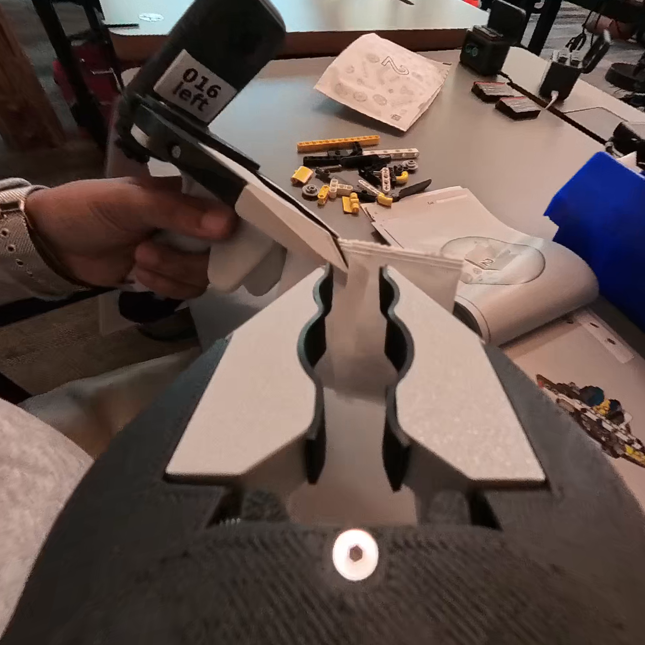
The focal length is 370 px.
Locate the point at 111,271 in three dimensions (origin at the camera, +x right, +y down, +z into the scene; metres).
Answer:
(-0.132, -0.034, 0.248)

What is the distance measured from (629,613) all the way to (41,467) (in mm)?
215

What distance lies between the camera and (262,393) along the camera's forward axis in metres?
0.082

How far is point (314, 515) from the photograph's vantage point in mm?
208

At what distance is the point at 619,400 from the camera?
245 mm

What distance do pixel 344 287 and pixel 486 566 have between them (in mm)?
132

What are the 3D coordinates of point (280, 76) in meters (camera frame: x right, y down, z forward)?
(-0.060, -0.372, 0.539)

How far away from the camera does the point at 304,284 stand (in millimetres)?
118

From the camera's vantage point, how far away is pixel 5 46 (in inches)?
52.24

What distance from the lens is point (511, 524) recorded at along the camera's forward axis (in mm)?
56

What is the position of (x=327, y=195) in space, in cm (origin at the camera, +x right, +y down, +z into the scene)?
(0.7, -13.0, 36.5)

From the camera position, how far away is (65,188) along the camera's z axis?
9.06 inches

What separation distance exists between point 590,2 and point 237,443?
234.1 cm

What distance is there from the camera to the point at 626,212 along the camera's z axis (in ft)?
0.839

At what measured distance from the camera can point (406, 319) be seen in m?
0.100

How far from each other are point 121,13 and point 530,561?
0.784 m
